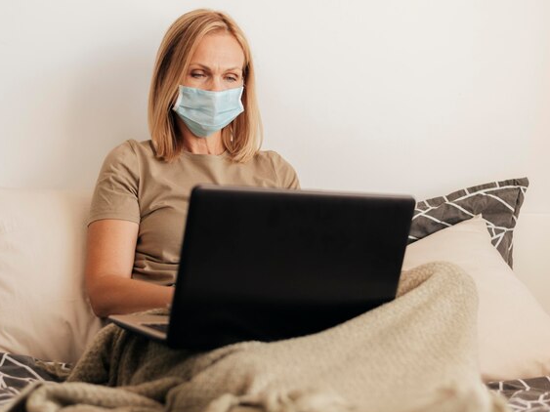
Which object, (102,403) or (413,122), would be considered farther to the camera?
(413,122)

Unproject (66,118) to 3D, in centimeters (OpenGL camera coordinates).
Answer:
(-51, 22, -206)

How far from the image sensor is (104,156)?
6.85ft

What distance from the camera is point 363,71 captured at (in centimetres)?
219

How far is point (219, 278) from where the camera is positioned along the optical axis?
110cm

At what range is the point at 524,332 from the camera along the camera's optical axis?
1.75 m

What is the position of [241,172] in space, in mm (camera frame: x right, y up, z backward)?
(-78, 79, -1973)

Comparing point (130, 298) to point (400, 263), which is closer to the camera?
point (400, 263)

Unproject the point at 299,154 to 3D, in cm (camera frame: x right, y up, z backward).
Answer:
(6, 13, -219)

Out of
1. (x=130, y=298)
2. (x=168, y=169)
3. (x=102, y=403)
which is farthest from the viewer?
(x=168, y=169)

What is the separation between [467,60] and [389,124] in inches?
10.8

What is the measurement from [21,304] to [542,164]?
1409 mm

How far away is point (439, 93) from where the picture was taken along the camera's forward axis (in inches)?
88.0

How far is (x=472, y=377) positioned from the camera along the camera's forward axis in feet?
3.81

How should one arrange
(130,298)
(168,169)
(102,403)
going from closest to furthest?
(102,403), (130,298), (168,169)

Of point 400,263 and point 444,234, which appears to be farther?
point 444,234

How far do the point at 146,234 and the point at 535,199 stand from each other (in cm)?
109

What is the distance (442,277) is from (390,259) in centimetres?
16

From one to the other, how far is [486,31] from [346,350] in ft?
4.43

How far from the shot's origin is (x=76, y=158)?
2068 millimetres

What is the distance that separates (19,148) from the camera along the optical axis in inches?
80.4

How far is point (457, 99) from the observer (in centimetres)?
225

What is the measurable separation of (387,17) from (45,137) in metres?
0.93
